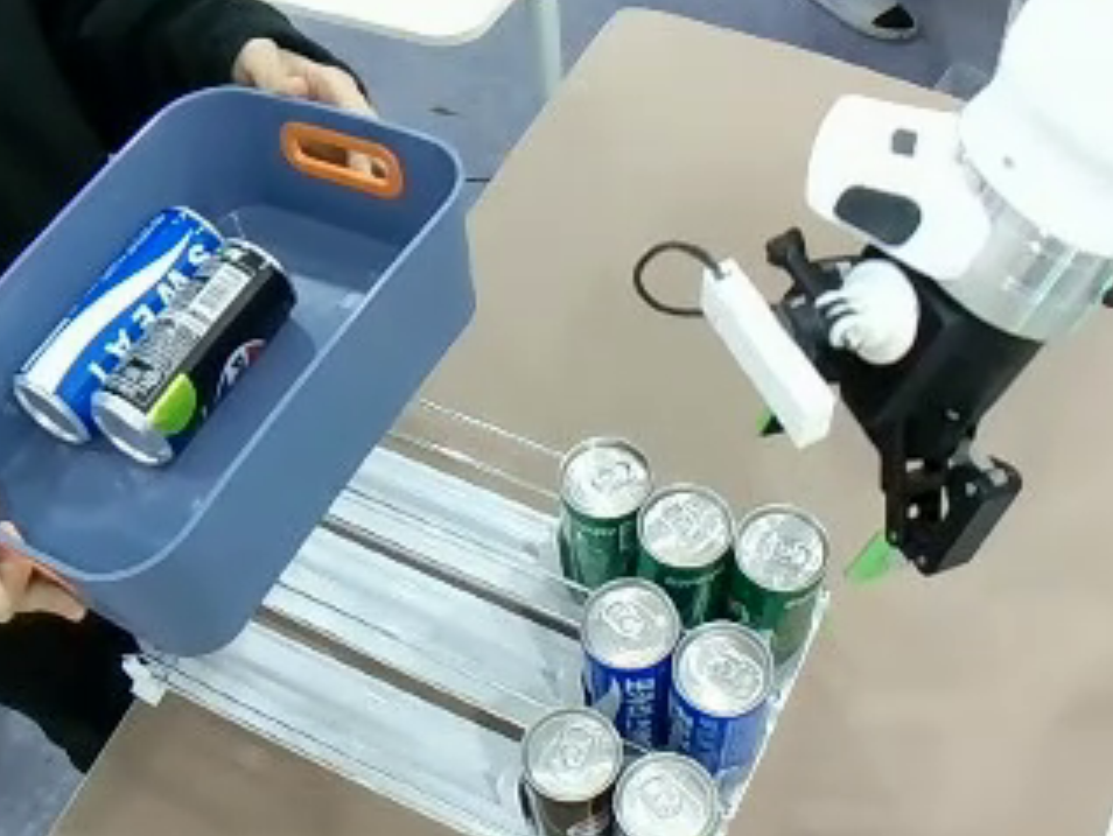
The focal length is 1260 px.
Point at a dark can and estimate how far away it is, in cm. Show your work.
Pixel: (211, 334)
Endpoints: (115, 447), (274, 260)
Size in the image = √((274 − 115)² + (447 − 260)²) = 245 px
Physical size ≈ 12.4 cm
Depth = focal length × physical size / size in the image = 1260 × 12.4 / 245 = 63.8 cm
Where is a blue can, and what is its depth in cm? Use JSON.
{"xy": [57, 386], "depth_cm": 58.4}
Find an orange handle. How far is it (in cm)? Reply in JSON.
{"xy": [330, 155], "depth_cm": 64.9}
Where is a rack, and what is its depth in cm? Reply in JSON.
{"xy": [414, 638], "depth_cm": 79.6}
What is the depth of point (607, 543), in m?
0.700
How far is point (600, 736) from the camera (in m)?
0.630
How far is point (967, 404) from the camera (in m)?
0.487
